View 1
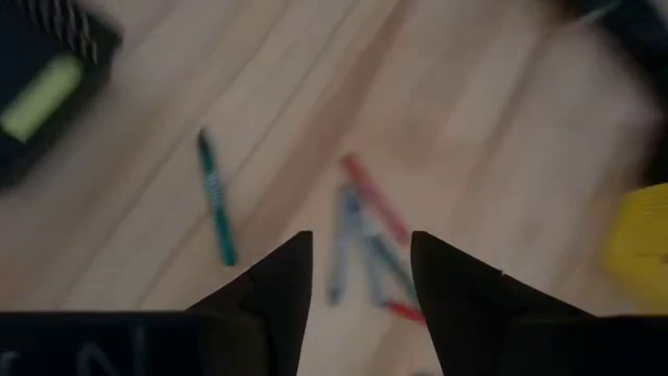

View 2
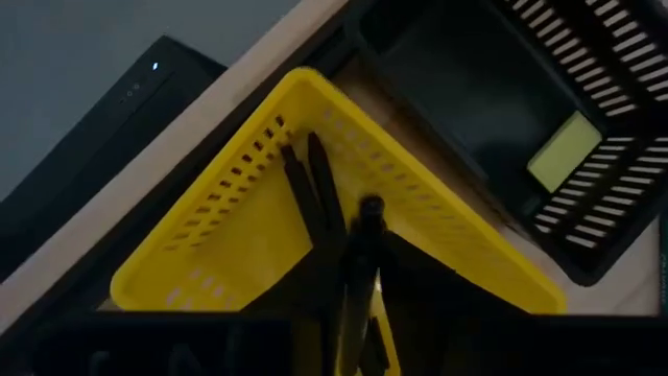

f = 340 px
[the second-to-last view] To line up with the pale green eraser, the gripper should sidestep left.
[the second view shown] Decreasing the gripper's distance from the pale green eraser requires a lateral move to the right.
